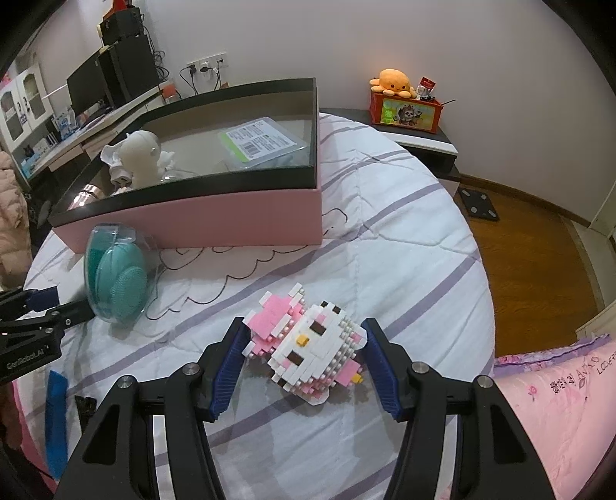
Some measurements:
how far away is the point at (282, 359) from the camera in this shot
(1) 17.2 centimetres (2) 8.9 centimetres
2

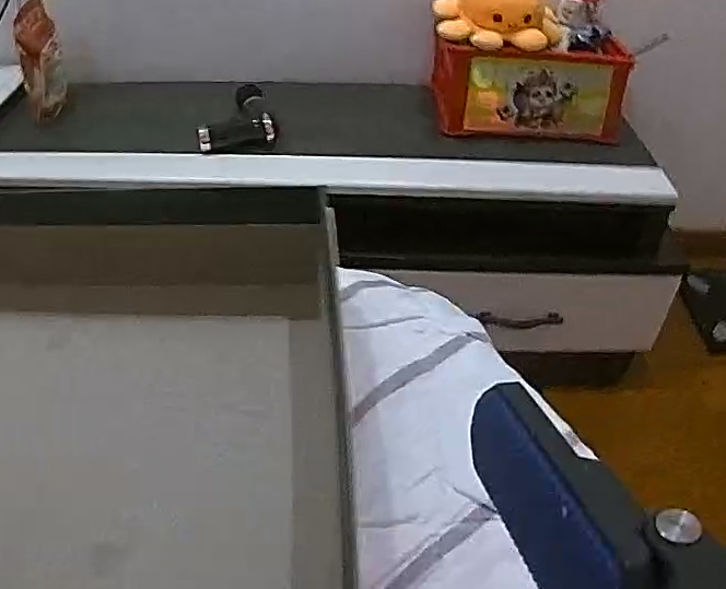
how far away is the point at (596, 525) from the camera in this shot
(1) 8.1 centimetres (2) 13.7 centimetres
1

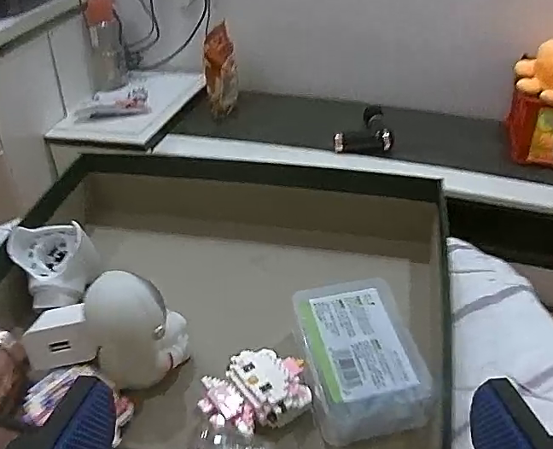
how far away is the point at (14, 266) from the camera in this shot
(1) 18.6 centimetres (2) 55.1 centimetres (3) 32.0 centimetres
3

